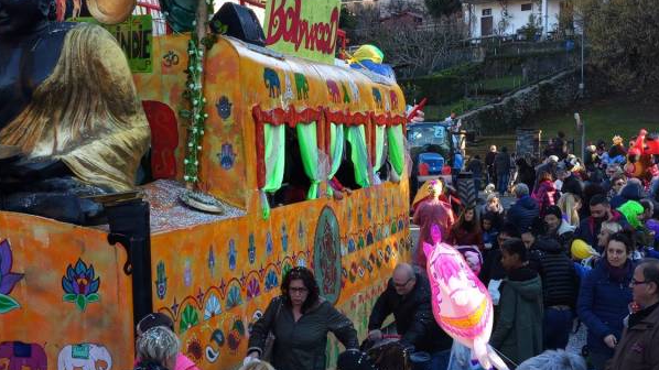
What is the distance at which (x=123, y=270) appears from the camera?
6406mm

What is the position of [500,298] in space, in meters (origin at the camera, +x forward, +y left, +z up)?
(7.94, -1.35, -0.90)

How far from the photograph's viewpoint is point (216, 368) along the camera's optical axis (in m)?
7.74

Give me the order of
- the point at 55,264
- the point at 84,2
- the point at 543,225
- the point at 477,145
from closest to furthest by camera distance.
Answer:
1. the point at 55,264
2. the point at 84,2
3. the point at 543,225
4. the point at 477,145

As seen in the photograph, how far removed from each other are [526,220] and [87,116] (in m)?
6.32

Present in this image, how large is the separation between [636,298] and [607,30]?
40.2 metres

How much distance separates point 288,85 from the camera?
943 cm

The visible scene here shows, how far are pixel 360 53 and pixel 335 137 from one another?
13.7 feet

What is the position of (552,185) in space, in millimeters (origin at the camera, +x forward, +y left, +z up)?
(16163, -3590, -8)

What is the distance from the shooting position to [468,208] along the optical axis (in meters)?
11.9

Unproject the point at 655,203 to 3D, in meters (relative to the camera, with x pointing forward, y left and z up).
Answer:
(15.51, -5.03, -0.28)

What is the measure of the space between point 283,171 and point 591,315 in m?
3.54

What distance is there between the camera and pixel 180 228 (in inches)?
285

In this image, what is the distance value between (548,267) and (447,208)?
13.2 ft

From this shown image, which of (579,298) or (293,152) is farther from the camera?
(293,152)

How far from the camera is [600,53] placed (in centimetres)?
4447

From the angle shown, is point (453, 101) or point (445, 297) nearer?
point (445, 297)

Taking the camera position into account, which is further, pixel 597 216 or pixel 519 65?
pixel 519 65

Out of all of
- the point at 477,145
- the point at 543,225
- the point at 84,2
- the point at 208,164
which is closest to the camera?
the point at 208,164

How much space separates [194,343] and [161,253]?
0.87m

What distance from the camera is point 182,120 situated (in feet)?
28.4

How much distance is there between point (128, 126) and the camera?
312 inches

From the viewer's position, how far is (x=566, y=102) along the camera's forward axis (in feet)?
152
